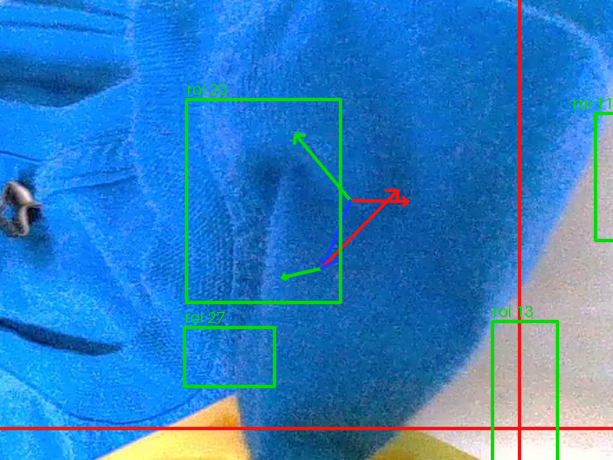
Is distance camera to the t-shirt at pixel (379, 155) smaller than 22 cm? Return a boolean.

true

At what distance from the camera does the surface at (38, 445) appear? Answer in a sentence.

It's about 15.5 cm away.

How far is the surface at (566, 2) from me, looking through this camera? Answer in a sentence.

I'd estimate 9.4 cm.

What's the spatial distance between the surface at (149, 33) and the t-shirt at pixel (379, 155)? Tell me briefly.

Roughly 5.8 cm in a straight line.

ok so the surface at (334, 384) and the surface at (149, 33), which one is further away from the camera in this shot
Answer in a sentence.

It would be the surface at (149, 33).

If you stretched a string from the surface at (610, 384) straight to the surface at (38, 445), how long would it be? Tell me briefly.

14.8 cm or so.

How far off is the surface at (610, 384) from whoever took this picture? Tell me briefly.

Depth: 10.1 cm.

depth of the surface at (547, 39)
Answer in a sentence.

That's 8.5 cm.

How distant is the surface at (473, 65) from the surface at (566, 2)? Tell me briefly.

Close to 2.3 cm.

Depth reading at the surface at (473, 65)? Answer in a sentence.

The surface at (473, 65) sits about 8.8 cm away.

